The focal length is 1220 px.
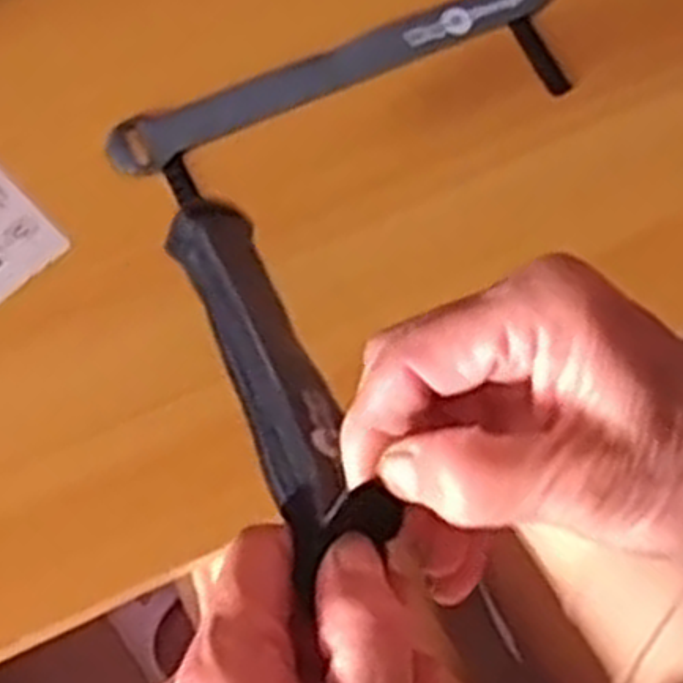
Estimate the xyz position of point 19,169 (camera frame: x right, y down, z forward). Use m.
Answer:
(-0.130, -0.070, 0.488)

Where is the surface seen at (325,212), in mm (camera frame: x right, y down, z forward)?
(-7, -54, 504)

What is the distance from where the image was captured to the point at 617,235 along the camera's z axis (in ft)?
1.64

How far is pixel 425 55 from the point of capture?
51.1cm

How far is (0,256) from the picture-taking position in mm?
478

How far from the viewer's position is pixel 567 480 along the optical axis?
27.4 centimetres

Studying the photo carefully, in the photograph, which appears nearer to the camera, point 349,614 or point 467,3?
point 349,614

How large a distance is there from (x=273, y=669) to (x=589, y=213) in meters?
0.29

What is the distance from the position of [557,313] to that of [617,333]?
0.60 inches

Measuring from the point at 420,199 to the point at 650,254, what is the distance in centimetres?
9.8

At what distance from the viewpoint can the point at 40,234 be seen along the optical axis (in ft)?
1.57

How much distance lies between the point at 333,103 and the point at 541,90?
88 millimetres

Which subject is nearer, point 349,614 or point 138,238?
point 349,614

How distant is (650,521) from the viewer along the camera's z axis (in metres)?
0.28

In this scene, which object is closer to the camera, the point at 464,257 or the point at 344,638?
the point at 344,638

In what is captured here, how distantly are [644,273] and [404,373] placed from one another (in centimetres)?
23.5

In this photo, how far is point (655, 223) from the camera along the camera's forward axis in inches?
19.62

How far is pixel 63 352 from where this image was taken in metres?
0.47

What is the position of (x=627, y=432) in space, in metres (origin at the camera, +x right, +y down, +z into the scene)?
(0.065, 0.020, 0.278)

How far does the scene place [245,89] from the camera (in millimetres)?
505

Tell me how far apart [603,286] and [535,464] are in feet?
0.16
